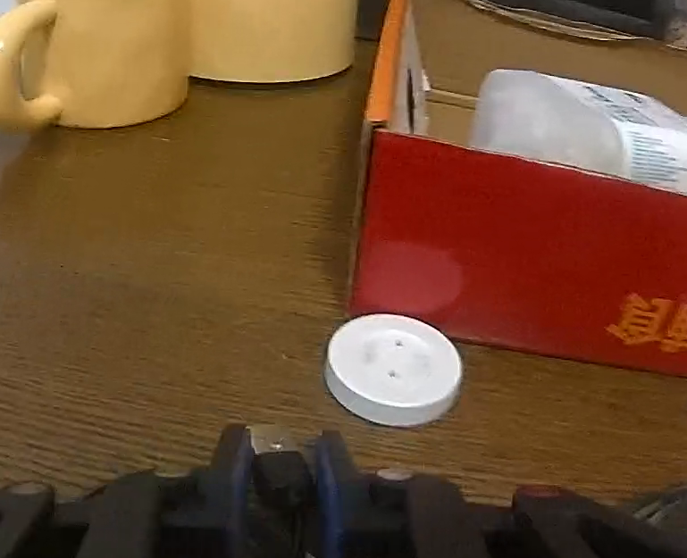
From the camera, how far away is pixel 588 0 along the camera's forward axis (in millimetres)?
462

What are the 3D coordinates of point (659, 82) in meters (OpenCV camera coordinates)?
(0.198, -0.120, 0.369)

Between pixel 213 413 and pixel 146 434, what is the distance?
0.021 m

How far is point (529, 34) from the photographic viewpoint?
36.6 centimetres

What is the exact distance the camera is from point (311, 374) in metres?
0.202

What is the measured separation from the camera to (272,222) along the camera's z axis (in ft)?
0.886

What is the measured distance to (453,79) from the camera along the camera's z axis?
0.390 meters

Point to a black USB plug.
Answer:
(274, 470)

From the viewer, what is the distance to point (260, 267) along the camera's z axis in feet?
0.800

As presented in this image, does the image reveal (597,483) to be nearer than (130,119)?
Yes

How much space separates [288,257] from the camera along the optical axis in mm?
250

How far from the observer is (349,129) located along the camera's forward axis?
0.354 metres

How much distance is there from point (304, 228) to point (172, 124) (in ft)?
0.389

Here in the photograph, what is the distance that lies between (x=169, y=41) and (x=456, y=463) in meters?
0.259

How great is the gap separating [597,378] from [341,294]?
0.308 ft

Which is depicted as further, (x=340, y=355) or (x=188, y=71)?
(x=188, y=71)

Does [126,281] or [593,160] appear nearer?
[593,160]

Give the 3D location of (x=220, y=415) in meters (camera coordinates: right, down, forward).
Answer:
(-0.035, 0.039, 0.184)
